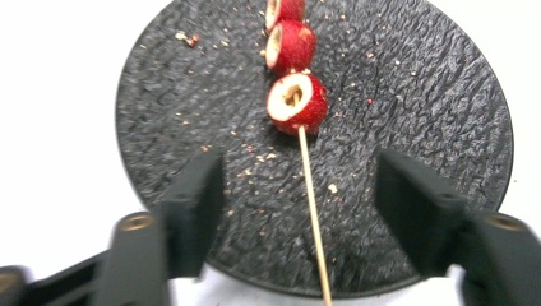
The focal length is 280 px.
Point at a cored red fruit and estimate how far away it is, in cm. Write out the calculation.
Location: (297, 107)
Endpoints: (297, 73), (297, 134)
Size in the image = 134 − 73 = 61 px
True size ≈ 3.1 cm
Distance = focal length × true size ÷ size in the image = 280 × 3.1 ÷ 61 = 14.2 cm
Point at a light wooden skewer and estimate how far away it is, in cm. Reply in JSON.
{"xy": [323, 277], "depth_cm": 10.9}
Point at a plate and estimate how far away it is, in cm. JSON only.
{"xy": [402, 69], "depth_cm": 17.1}
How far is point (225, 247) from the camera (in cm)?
11.4
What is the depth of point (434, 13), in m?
0.18
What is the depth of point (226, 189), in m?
0.13
